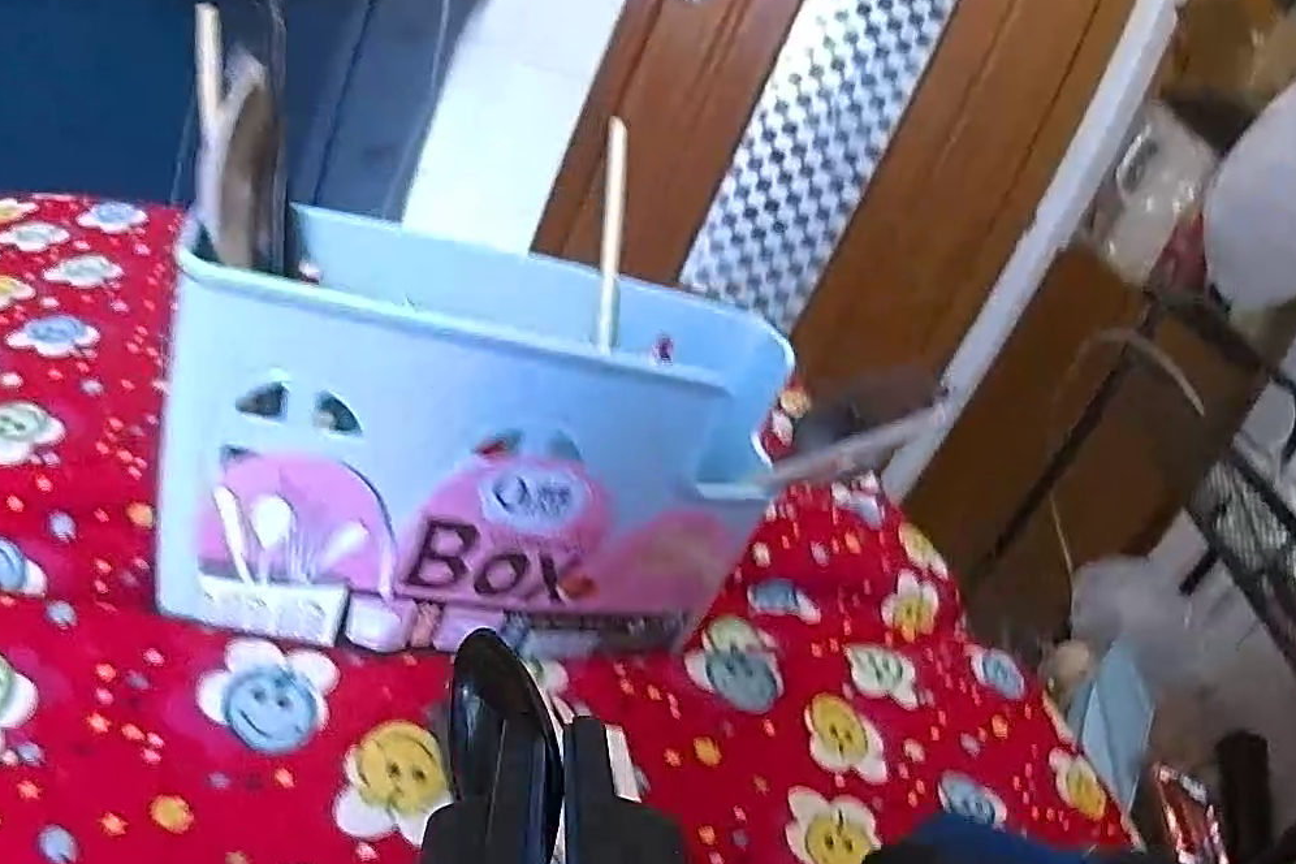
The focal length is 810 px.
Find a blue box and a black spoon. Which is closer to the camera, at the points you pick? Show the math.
Blue box: pixel (448, 443), depth ~ 20.0 cm
Black spoon: pixel (496, 704), depth ~ 12.2 cm
Comparison: 12.2 < 20.0
Answer: black spoon
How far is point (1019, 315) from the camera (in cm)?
126.3
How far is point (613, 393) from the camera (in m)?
0.20
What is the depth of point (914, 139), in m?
1.27
